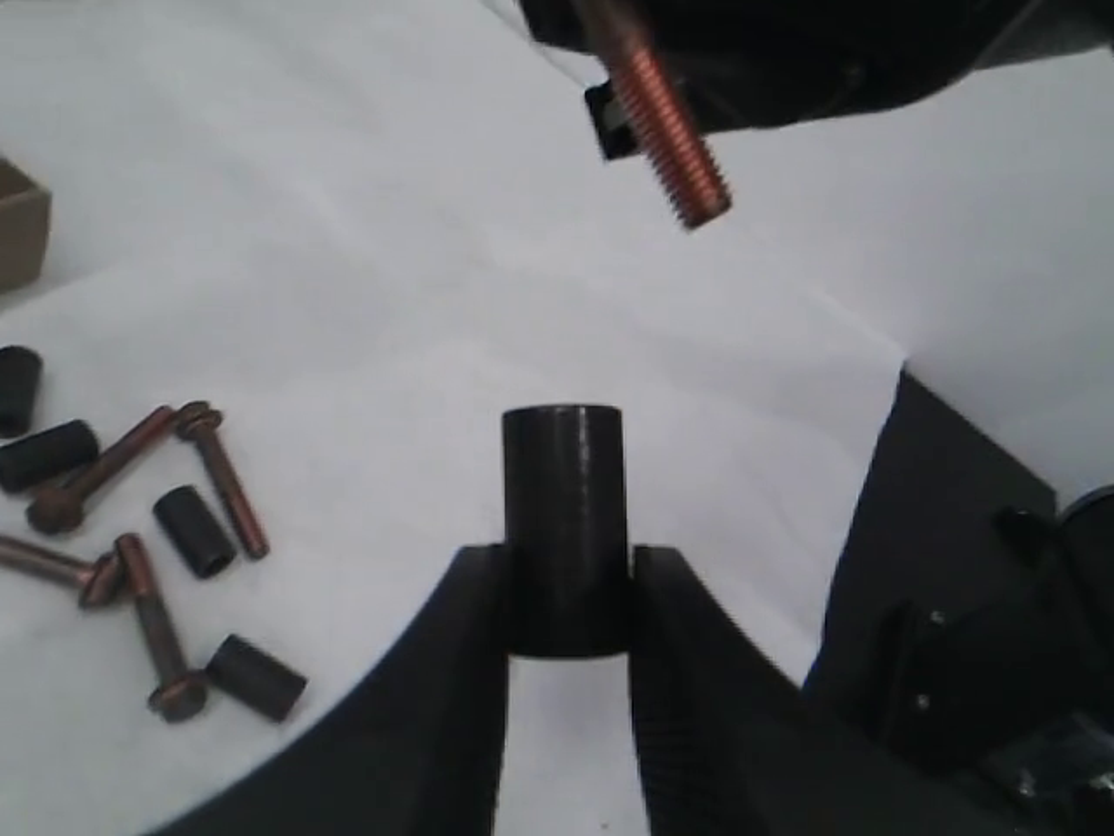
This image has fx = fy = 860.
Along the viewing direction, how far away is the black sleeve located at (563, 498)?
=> About 11.9 centimeters from the camera.
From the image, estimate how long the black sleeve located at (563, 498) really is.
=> It's about 3.4 centimeters long.
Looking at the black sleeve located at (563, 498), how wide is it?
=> My estimate is 1.7 centimeters.
